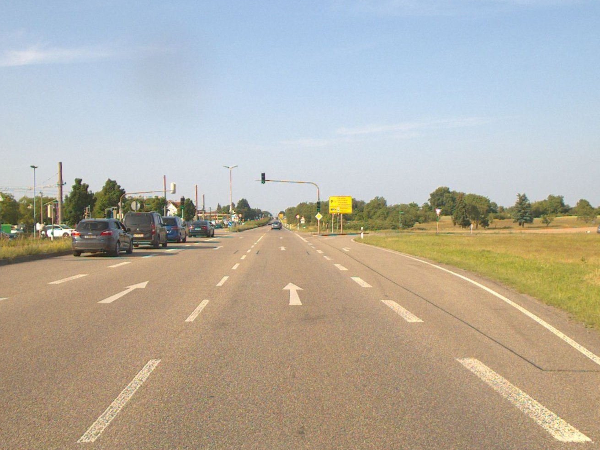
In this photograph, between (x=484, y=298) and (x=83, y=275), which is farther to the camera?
(x=83, y=275)

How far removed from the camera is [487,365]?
7882mm

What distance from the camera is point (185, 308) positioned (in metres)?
12.5

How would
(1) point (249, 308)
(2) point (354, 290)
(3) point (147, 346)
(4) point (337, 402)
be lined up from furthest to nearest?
1. (2) point (354, 290)
2. (1) point (249, 308)
3. (3) point (147, 346)
4. (4) point (337, 402)

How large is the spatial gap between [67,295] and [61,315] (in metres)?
3.12

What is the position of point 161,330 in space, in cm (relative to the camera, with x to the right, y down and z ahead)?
(-190, 137, 1007)

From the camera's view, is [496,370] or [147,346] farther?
[147,346]

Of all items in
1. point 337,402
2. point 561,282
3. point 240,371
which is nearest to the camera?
point 337,402

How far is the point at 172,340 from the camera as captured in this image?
30.1 ft

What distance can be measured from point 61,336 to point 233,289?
6.79 m

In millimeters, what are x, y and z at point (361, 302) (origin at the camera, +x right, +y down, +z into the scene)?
(1150, 1371, 13746)

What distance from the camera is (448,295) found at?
14.9 m

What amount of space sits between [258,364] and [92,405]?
214cm

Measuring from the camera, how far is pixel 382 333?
993cm

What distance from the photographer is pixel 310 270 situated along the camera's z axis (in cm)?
2237

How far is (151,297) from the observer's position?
557 inches

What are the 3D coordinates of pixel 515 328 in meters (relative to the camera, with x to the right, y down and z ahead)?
(3.05, 1.39, 10.51)

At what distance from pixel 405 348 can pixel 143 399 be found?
3807mm

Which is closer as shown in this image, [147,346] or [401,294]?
[147,346]

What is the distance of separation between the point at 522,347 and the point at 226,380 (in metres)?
3.91

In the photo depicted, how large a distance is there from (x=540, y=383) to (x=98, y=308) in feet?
25.3

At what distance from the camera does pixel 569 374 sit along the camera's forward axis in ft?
24.4

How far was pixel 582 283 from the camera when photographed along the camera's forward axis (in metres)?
17.5
